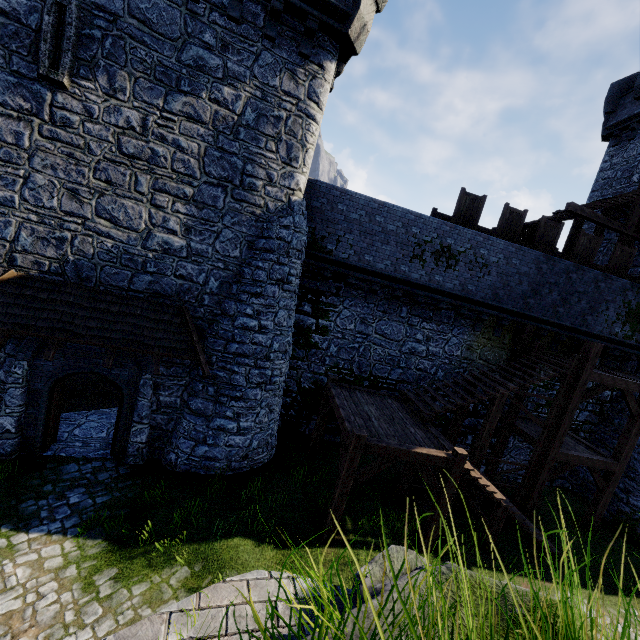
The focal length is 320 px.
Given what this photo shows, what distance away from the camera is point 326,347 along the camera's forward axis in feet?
43.5

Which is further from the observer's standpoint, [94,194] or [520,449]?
[520,449]

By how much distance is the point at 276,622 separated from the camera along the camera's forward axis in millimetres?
2330

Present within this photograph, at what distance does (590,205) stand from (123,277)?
64.8ft

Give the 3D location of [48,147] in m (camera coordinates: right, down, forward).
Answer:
(-6.78, -4.31, 7.99)

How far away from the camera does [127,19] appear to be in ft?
25.8

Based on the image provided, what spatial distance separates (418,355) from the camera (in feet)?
45.5

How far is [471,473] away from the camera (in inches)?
368

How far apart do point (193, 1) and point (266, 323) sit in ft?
28.1

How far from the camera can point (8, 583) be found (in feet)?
20.4

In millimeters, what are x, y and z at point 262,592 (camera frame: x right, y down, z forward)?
(-451, 2137, 2510)

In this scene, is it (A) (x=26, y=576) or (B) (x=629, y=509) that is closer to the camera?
(A) (x=26, y=576)

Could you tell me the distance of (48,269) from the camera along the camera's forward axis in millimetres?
8555

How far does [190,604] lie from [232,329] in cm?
800

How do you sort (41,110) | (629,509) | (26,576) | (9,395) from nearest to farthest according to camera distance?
1. (26,576)
2. (41,110)
3. (9,395)
4. (629,509)

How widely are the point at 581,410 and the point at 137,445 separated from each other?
1928 centimetres

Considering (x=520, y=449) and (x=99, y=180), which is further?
(x=520, y=449)

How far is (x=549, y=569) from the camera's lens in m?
9.78

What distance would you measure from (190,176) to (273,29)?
454cm

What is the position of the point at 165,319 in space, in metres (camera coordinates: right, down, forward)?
(-4.50, -0.01, 9.31)

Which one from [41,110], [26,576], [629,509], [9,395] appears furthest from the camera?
[629,509]

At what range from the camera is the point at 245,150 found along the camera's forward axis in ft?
30.5

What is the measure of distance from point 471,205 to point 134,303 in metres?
13.2
